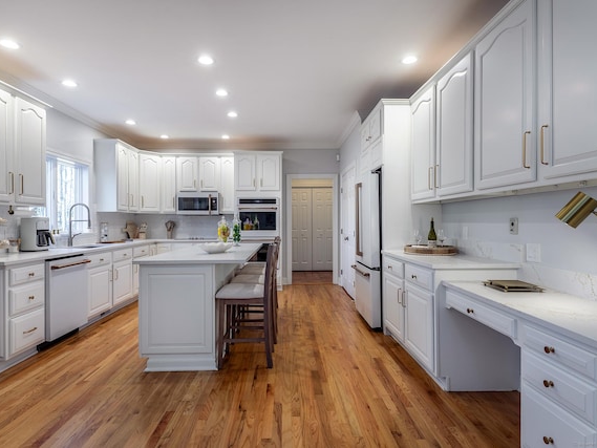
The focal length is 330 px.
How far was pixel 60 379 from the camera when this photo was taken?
246 cm

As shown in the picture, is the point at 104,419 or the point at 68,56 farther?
the point at 68,56

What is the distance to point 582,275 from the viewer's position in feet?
5.79

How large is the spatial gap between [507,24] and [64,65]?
3678 mm

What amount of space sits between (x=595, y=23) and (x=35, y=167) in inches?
169

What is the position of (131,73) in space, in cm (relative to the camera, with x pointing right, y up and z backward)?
(-170, 152, -328)

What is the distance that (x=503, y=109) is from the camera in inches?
77.5

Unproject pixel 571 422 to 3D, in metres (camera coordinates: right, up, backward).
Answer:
(0.99, -0.72, -1.20)

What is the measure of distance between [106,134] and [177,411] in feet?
15.6

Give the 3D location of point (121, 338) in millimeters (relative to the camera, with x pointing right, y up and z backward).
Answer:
(-1857, -1196, -3372)

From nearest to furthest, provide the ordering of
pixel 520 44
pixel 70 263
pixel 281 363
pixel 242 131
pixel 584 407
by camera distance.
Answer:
pixel 584 407 → pixel 520 44 → pixel 281 363 → pixel 70 263 → pixel 242 131

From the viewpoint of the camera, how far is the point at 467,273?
2.28 metres

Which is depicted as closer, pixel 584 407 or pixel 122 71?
pixel 584 407

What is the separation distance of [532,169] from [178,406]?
2.51 m

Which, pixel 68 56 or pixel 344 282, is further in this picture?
pixel 344 282

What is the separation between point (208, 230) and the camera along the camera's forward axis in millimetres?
6128

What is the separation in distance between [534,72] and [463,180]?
83 centimetres

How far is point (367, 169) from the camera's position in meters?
3.84

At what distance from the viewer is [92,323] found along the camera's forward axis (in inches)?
152

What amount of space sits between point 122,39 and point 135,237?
159 inches

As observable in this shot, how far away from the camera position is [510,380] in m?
2.32

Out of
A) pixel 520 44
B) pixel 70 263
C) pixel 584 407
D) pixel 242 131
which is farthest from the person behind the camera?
pixel 242 131

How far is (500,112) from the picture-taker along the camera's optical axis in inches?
78.4
